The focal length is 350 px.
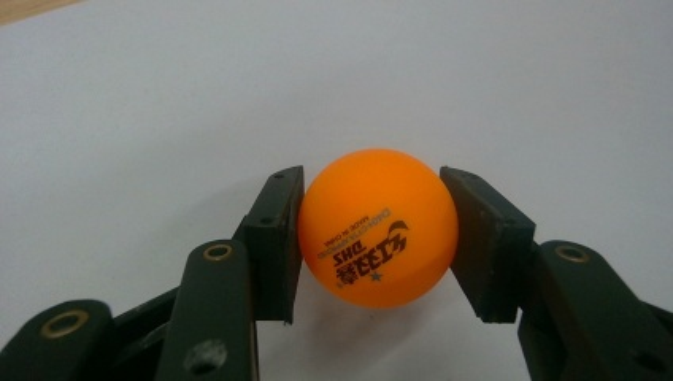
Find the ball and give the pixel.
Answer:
(378, 227)

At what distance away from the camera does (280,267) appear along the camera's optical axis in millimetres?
77

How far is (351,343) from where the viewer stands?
0.360 ft

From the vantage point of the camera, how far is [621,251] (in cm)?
13.0

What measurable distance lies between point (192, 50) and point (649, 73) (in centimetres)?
23.6

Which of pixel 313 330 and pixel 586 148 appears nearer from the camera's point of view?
pixel 313 330

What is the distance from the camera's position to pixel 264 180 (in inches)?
5.37

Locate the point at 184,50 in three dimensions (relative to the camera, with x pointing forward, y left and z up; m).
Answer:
(0.169, 0.075, 0.069)

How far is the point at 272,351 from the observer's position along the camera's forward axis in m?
0.107

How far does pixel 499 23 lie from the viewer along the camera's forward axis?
0.634 feet

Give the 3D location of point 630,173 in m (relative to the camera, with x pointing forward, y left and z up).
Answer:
(0.148, -0.128, 0.007)

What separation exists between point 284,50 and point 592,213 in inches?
6.13

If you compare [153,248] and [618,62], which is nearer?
[153,248]

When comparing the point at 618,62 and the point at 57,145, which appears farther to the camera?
the point at 618,62

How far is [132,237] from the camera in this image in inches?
4.83

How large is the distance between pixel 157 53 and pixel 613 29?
0.248 meters

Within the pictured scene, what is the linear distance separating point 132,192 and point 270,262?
3.32 inches

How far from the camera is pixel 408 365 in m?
0.108
